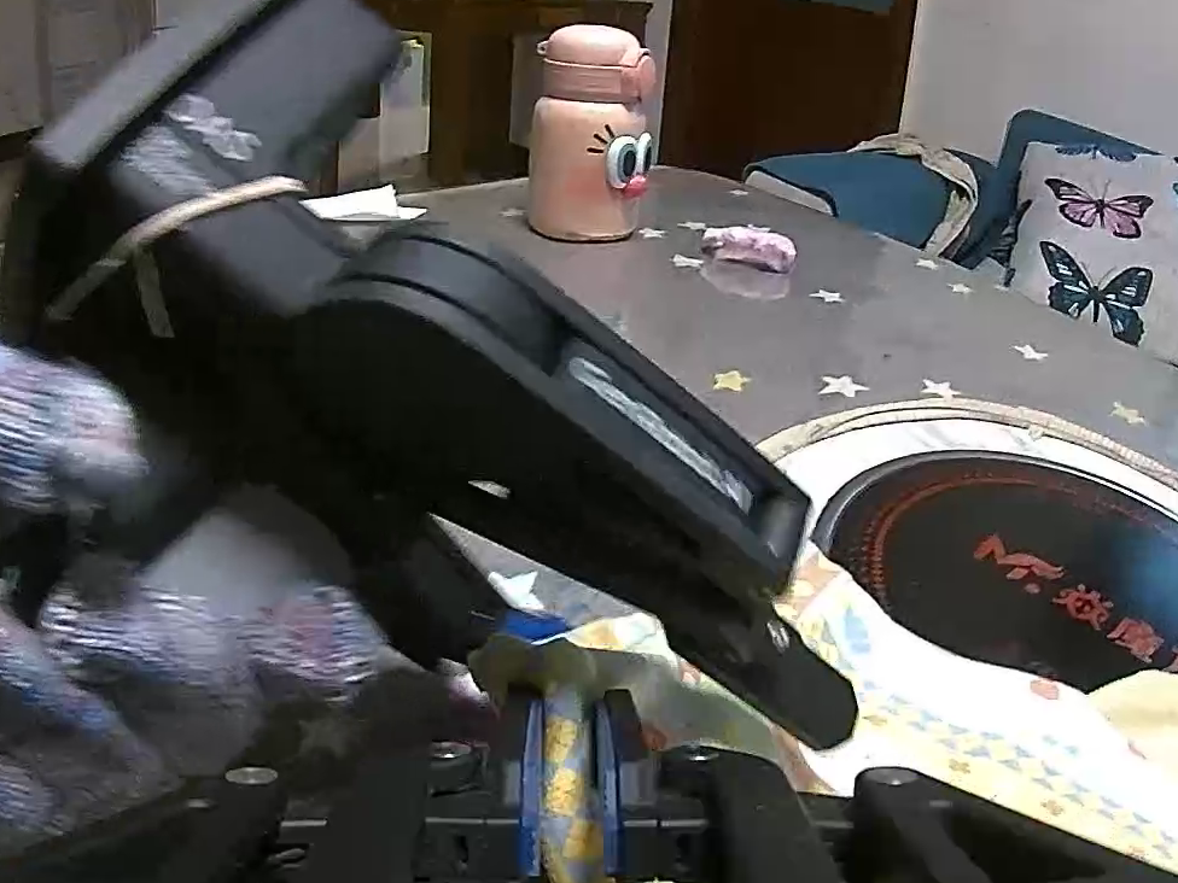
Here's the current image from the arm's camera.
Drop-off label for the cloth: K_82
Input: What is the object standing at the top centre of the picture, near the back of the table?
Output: It is a pink bottle with a cartoon face.
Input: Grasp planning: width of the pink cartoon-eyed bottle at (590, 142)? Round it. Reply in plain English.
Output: Side to side, the width of the pink cartoon-eyed bottle at (590, 142) is about 8 cm.
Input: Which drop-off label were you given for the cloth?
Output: The drop-off label for the cloth is K_82.
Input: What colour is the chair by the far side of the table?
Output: The chair is blue.
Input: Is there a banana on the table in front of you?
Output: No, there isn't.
